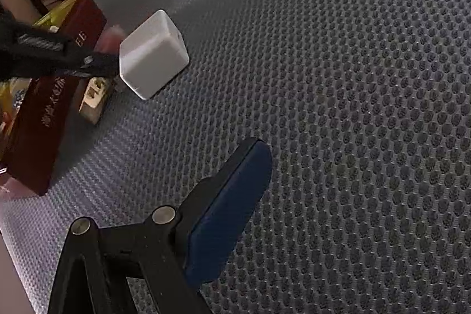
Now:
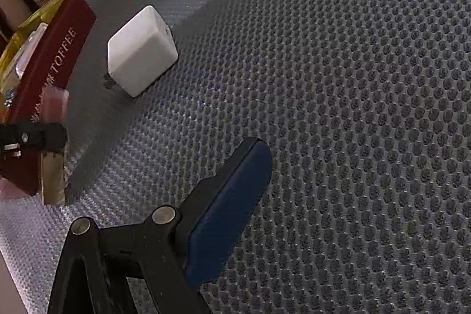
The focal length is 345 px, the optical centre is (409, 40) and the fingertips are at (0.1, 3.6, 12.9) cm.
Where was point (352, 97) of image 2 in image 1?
[362, 101]
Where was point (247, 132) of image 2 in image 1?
[258, 134]
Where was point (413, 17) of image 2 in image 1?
[422, 22]
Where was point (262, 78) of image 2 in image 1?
[274, 82]
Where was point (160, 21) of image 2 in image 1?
[171, 25]
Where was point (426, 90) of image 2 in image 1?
[435, 94]
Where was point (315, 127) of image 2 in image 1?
[325, 130]
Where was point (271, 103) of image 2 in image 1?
[282, 106]
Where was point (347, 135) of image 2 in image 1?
[357, 138]
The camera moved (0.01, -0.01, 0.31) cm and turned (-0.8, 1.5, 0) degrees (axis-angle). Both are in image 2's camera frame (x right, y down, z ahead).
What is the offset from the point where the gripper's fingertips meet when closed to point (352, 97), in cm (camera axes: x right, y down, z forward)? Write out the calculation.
In image 1: (362, 101)
Lens distortion: small
With the camera's turn undone = (362, 101) rotated by (0.8, -1.5, 0) degrees = (353, 96)
Disparity in x = 353 - 352 = 1 px, too small to triangulate
Estimated depth ≈ 16.5 cm
Right of the camera = (x - centre x) × depth / focal length = (352 - 409) × 16.5 / 345 = -2.7 cm
Down from the camera = (y - centre y) × depth / focal length = (97 - 40) × 16.5 / 345 = 2.7 cm
Offset = (right, down, depth) - fingertips = (-2.7, 2.7, 16.5) - (0.1, 3.6, 12.9) = (-2.8, -0.9, 3.6) cm
If I closed now, would that point be between the fingertips? no
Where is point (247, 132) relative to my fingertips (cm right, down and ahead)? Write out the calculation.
In image 1: (258, 134)
Lens distortion: too large to triangulate
Estimated depth ≈ 15.7 cm
Right of the camera ≈ -8.2 cm
Down from the camera ≈ 4.7 cm
Offset = (right, down, depth) - fingertips = (-8.2, 4.7, 15.7) - (0.1, 3.6, 12.9) = (-8.3, 1.1, 2.8) cm
If I closed now, would that point be between the fingertips? no
